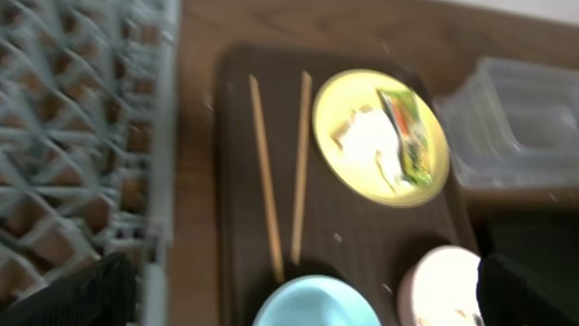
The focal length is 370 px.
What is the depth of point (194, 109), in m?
0.42
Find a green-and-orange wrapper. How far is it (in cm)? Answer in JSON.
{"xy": [407, 140], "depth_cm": 47.7}
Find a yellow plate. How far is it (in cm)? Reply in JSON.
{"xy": [330, 115], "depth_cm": 47.0}
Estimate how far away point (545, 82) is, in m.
0.53
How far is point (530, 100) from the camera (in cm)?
56.9
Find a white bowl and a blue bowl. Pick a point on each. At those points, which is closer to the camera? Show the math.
White bowl: at (443, 297), depth ≈ 39.9 cm
Blue bowl: at (300, 303), depth ≈ 34.4 cm
Compare the depths: 34.4 < 39.9
Closer to the camera: blue bowl
